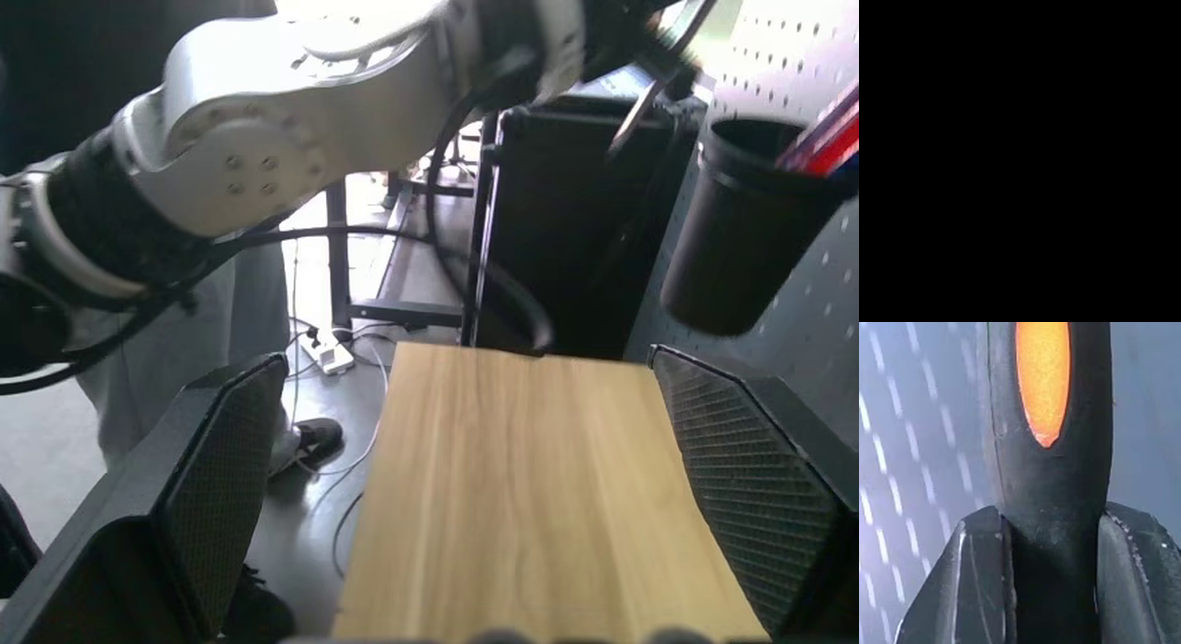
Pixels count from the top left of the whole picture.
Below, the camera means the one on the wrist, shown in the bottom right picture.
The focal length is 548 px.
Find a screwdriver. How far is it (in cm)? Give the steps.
Pixel: (1042, 405)
Edge pixels: (993, 493), (1106, 489)
Size in pixels = √((1106 - 993)² + (493 - 489)²) = 113 px
Real size ≈ 2.0 cm
Distance from the camera = focal length × real size / size in pixels = 548 × 2.0 / 113 = 9.7 cm
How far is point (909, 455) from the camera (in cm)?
28.6
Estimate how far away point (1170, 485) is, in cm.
22.4
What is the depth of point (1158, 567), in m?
0.076
